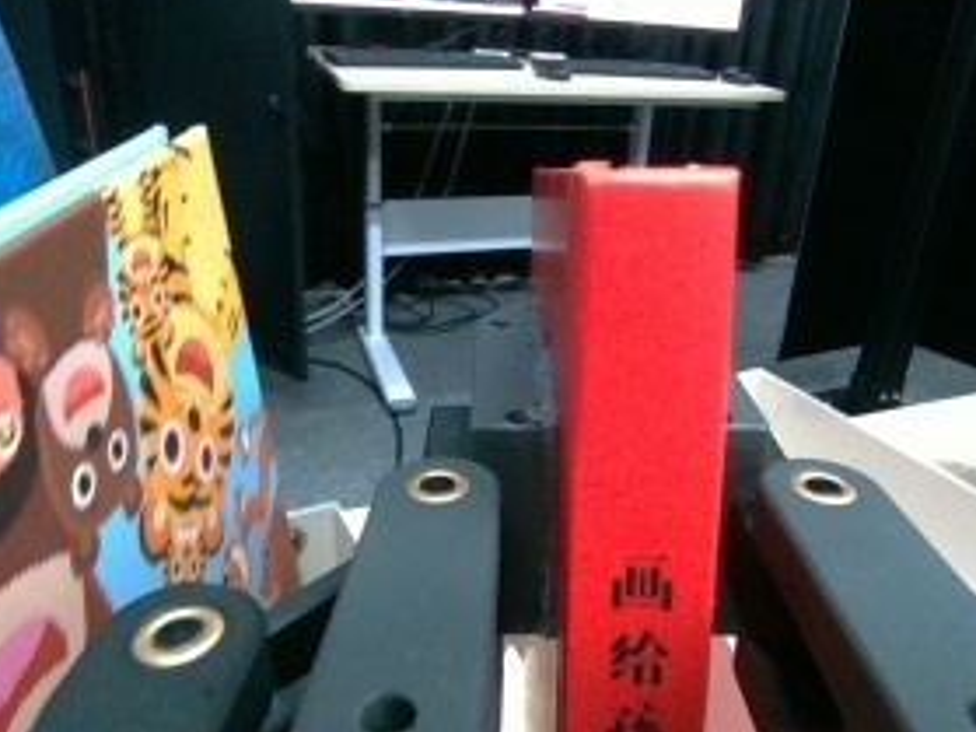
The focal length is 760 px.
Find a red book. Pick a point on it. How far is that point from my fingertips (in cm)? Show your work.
Where the fingertips would meet: pixel (582, 366), depth ~ 11.4 cm
Red book: pixel (634, 222), depth ~ 6.1 cm
Forward = object depth - fingertip depth = 6.1 - 11.4 = -5.3 cm
Right of the fingertips ~ 0.0 cm
Down from the fingertips ~ -1.5 cm
Total distance = sqrt(forward**2 + right**2 + down**2) = sqrt((-5.3)**2 + 0.0**2 + (-1.5)**2) = 5.5 cm
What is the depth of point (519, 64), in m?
1.849
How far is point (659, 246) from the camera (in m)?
0.061
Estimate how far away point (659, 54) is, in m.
2.359
